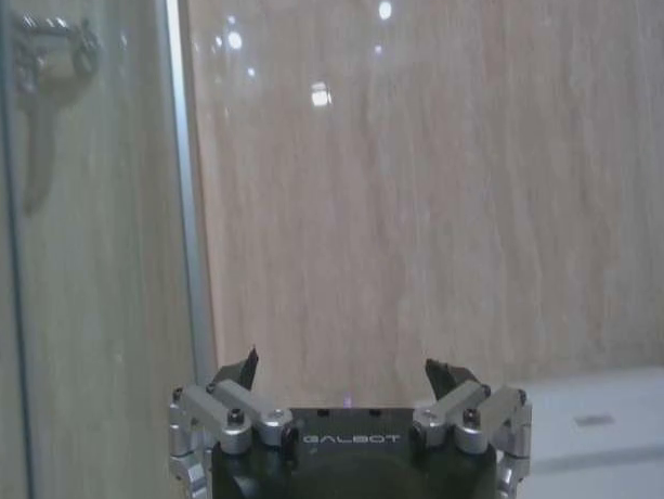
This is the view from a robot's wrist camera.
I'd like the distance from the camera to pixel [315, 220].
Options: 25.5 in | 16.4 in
25.5 in
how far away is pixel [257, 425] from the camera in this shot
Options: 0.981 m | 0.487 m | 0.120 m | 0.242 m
0.120 m
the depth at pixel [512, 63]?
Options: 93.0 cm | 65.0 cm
65.0 cm
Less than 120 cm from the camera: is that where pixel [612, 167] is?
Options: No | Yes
Yes
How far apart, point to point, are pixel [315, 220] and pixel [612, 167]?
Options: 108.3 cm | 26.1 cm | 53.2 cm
53.2 cm
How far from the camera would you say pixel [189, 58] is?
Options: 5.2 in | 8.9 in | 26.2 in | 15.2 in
26.2 in
